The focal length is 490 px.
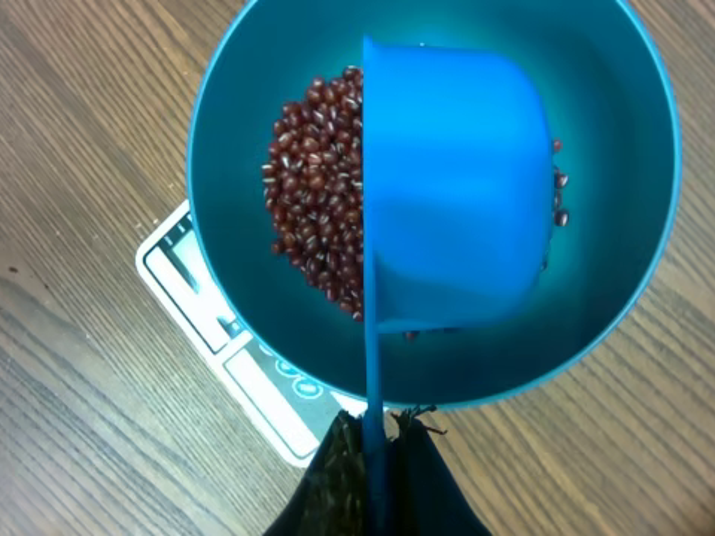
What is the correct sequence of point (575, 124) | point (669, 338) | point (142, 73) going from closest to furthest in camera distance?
point (575, 124)
point (669, 338)
point (142, 73)

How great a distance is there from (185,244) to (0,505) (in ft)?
0.677

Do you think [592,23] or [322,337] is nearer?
[592,23]

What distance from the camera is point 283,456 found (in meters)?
0.266

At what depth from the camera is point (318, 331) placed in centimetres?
20.2

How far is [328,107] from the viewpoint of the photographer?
0.216 meters

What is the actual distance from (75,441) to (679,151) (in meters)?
0.345

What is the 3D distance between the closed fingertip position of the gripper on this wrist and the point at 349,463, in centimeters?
2.6

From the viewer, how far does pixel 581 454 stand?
25.3cm

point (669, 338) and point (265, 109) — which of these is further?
point (669, 338)

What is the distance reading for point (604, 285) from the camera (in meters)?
0.171

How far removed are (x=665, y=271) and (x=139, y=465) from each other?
319 mm

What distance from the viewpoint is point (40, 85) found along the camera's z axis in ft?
0.985

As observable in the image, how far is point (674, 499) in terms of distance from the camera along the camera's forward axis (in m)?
0.246

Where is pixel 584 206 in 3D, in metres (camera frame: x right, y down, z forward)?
(0.098, -0.027, 0.200)

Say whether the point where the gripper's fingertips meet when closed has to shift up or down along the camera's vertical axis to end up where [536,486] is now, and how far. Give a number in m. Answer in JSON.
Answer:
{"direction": "down", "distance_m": 0.085}

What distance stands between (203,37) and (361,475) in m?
0.284

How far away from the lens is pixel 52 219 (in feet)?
0.988

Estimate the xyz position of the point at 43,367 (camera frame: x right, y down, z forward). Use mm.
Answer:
(-189, 60, 304)

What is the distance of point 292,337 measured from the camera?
0.187 metres

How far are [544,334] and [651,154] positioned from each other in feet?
0.247

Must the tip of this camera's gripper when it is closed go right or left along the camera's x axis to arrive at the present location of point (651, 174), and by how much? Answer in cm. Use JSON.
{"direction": "right", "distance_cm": 9.4}

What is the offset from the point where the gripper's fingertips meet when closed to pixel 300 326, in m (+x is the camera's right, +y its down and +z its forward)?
(-0.029, -0.011, 0.102)

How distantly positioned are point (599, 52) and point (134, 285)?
26.7 centimetres

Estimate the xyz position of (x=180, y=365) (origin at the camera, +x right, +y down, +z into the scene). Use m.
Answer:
(-0.102, 0.057, 0.290)

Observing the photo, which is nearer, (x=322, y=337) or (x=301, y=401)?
(x=322, y=337)

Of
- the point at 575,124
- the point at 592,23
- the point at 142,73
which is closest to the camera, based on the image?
the point at 592,23
